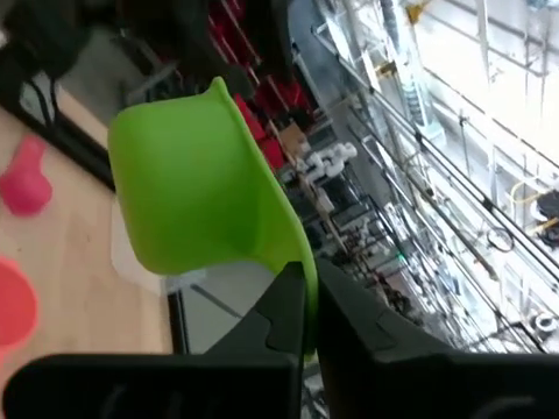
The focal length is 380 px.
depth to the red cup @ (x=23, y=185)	0.43 meters
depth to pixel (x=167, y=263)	0.12 meters
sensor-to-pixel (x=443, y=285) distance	5.18 meters
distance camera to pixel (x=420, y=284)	5.27 meters
